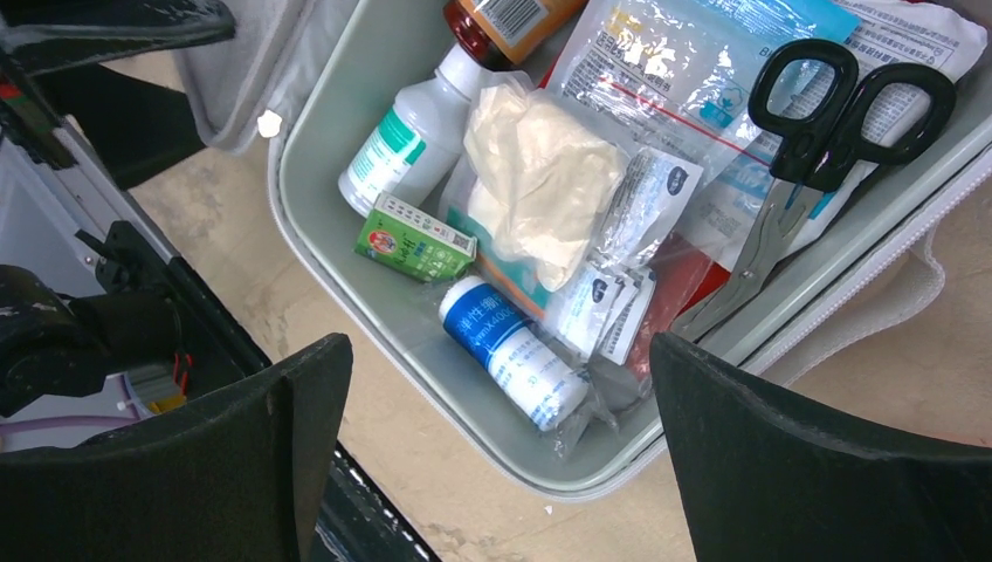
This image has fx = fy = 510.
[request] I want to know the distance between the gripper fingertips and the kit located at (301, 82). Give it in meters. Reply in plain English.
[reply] The separation between the fingertips and the kit located at (301, 82) measures 0.169 m.
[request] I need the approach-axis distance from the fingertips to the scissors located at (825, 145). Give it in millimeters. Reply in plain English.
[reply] The scissors located at (825, 145) lies ahead of the gripper tips, along the gripper axis, by 75 mm.
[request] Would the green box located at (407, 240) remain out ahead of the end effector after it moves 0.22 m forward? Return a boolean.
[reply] false
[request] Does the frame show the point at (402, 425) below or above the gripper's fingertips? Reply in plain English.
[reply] In the frame, the point at (402, 425) is below the gripper's fingertips.
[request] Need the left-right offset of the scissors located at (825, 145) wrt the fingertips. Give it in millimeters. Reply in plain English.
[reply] Relative to the jaws, the side-to-side position of the scissors located at (825, 145) is 119 mm right.
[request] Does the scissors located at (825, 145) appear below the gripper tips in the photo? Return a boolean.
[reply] False.
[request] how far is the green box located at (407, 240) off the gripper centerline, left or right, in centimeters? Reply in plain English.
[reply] Taken left-right from the claw, the green box located at (407, 240) is located 4.8 cm left.
